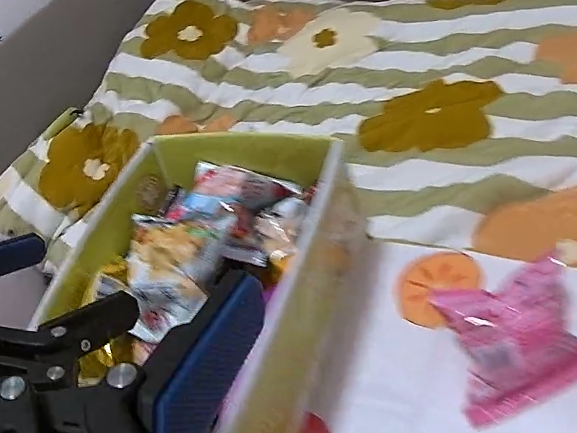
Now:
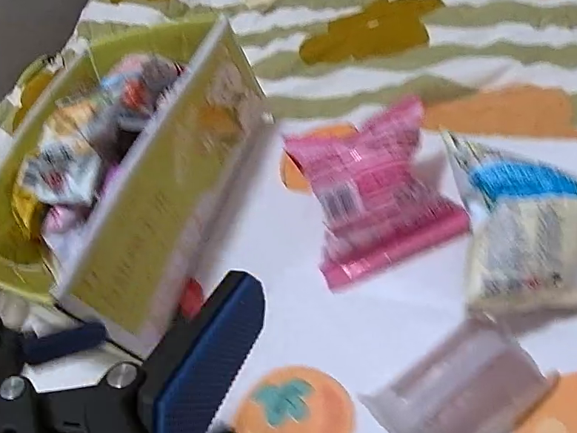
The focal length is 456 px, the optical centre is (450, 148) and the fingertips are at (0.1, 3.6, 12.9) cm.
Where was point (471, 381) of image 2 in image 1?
out of view
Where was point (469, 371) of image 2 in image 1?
out of view
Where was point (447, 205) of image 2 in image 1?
out of view
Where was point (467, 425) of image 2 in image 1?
out of view
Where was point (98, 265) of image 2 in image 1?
out of view
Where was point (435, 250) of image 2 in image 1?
[572, 387]
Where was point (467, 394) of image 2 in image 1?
out of view
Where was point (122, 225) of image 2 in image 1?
[263, 389]
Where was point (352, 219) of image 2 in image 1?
[506, 371]
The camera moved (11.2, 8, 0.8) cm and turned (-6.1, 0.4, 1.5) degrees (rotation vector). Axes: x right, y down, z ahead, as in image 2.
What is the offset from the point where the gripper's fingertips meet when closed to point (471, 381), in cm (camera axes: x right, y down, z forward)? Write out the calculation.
In image 1: out of view, so can't triangulate
Depth by eye ≈ 24.0 cm
Right of the camera ≈ 1.2 cm
Down from the camera ≈ 13.5 cm
From the fingertips = (right, down, depth) - fingertips = (1.2, 13.5, 24.0) - (0.1, 3.6, 12.9) = (1.1, 9.9, 11.1) cm
Would the fingertips close on that exact spot? no
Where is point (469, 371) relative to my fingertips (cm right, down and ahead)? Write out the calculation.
In image 1: out of view, so can't triangulate
Depth by eye ≈ 24.3 cm
Right of the camera ≈ 1.1 cm
Down from the camera ≈ 13.0 cm
From the fingertips = (right, down, depth) - fingertips = (1.1, 13.0, 24.3) - (0.1, 3.6, 12.9) = (1.0, 9.4, 11.4) cm
Would the fingertips close on that exact spot? no
